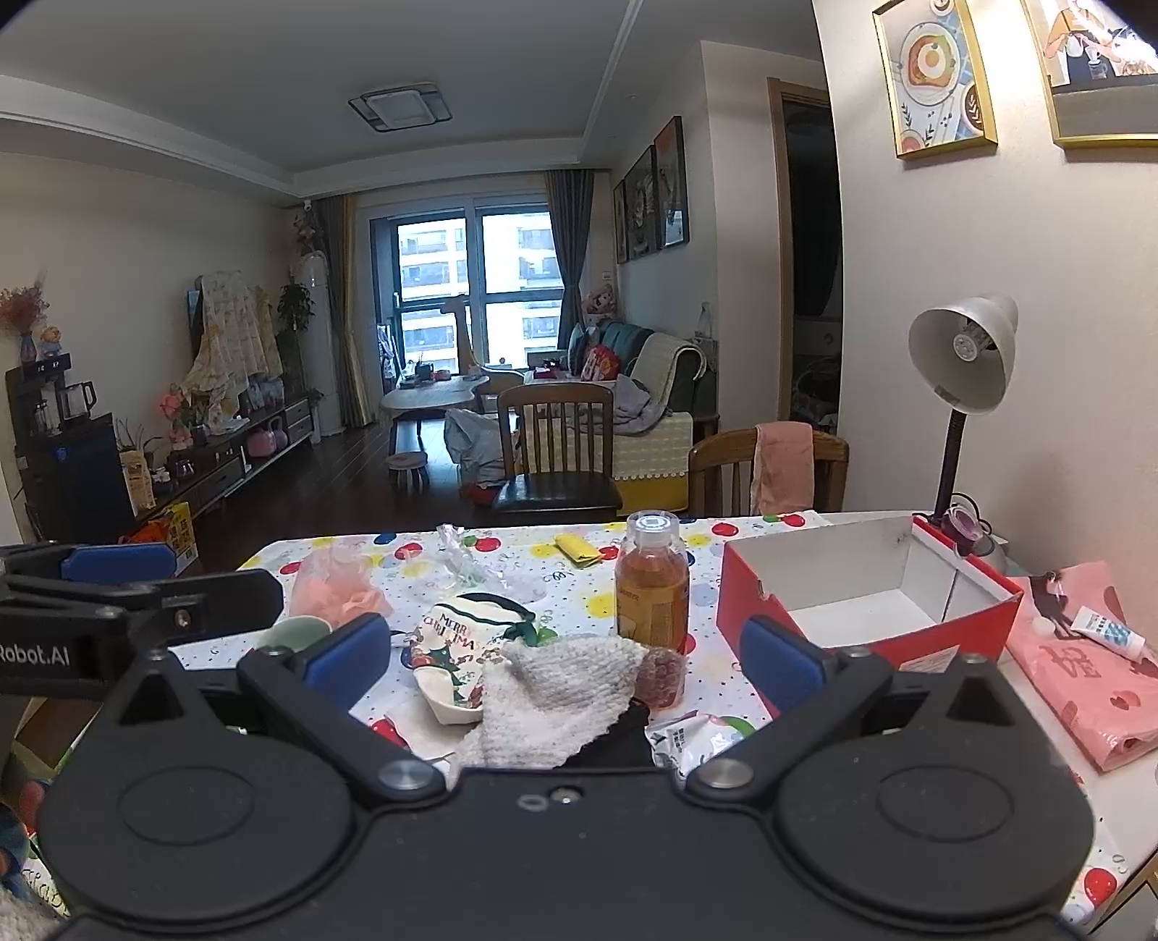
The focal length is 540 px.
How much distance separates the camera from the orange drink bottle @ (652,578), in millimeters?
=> Looks like 425mm.
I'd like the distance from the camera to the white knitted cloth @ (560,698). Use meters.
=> Roughly 0.427m from the viewpoint.
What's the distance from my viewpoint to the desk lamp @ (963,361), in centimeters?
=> 50.0cm from the camera.
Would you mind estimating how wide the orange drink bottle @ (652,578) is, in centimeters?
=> My estimate is 6.1cm.
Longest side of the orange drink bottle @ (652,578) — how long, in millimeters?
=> Around 114mm, longest side.
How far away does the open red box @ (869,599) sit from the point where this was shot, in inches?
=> I'd estimate 23.6in.
